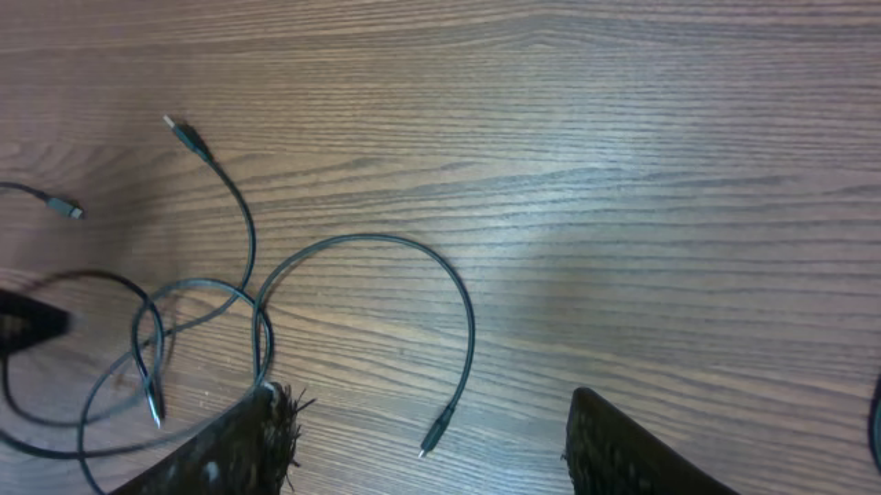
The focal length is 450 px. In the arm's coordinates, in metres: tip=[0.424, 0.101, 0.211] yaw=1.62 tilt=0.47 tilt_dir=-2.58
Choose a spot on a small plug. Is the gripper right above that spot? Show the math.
Small plug: at (432, 437)
Spot straight below the gripper: (514, 291)
Offset right in the picture ≈ -0.057 m
Offset up in the picture ≈ -0.107 m
Picture right, in the arm's axes = (cos(yaw), sin(yaw)) = (cos(1.62), sin(1.62)) = (-0.049, 0.999)
Picture up, in the arm's axes = (-sin(yaw), cos(yaw)) = (-0.999, -0.049)
Move = offset right * picture right + offset up * picture up = -0.057 * (-0.049, 0.999) + (-0.107) * (-0.999, -0.049) = (0.110, -0.052) m
New position = tip + move = (0.424, 0.101) + (0.110, -0.052) = (0.534, 0.049) m
Distance to move = sqrt(0.110^2 + (-0.052)^2) = 0.122 m
Lined up (within 0.02 m)? 0.122 >= 0.02, so no
